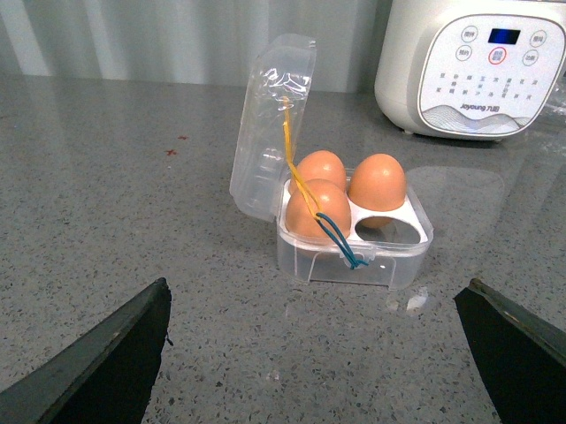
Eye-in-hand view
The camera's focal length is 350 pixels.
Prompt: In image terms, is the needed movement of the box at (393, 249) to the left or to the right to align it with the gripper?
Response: left

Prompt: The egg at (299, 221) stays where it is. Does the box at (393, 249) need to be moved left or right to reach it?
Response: left

